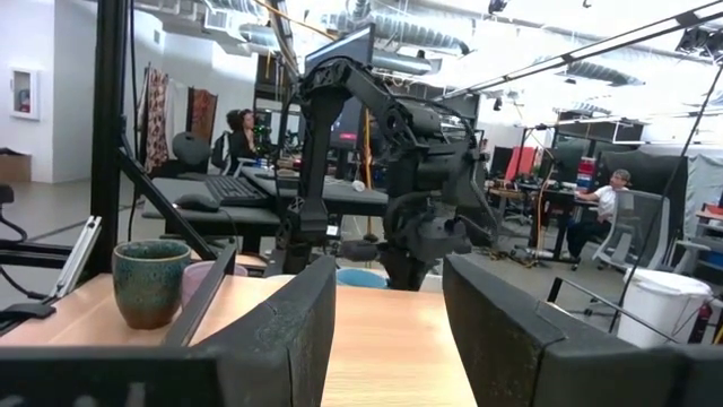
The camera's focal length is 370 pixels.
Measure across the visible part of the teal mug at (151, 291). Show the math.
Actual span ≈ 13.3 cm
Edge pixels: (151, 240), (151, 328)
Apparent span = 328 - 240 = 88 px
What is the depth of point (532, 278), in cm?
336.3
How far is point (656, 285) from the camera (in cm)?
210.0
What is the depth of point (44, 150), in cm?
402.4
